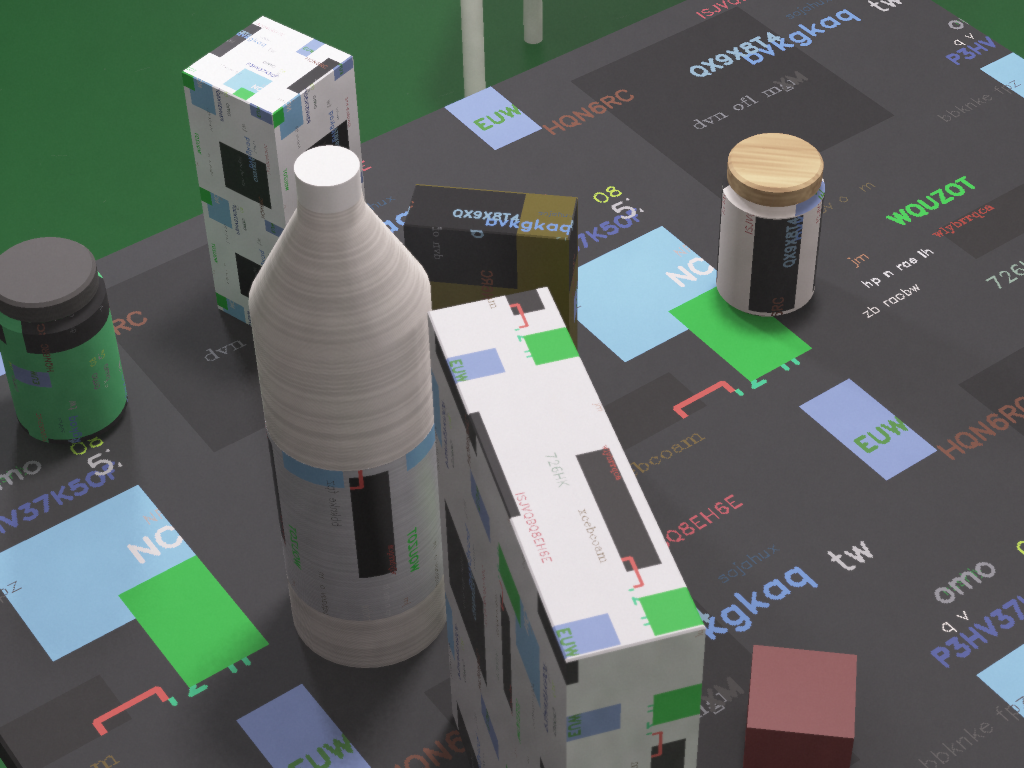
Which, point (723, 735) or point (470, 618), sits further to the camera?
point (723, 735)

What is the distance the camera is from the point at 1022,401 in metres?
1.290

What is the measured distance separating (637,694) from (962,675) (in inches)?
15.07

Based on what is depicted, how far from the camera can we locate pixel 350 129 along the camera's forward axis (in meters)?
1.274

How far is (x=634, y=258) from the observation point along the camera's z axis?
54.86 inches

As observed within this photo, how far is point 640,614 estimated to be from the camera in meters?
0.801

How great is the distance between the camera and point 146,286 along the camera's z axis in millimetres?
1382

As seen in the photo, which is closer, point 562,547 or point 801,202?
point 562,547

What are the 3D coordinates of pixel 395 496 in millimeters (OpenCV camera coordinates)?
(-59, 57, 1066)

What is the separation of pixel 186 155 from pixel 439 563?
1.944 m

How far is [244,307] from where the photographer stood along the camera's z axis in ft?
4.409

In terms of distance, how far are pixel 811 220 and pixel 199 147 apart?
0.375 metres

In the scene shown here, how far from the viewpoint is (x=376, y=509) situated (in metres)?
1.066

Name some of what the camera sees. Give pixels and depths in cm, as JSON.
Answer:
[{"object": "bottle", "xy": [350, 422], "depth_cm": 102.1}, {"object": "block", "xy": [800, 709], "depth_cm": 106.0}]

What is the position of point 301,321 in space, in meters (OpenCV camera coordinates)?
(-0.098, -0.029, 0.989)

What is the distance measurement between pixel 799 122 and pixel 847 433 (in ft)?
1.015

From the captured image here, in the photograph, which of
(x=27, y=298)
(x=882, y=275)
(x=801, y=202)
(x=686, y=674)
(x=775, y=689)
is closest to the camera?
(x=686, y=674)

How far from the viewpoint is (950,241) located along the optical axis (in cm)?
140.0
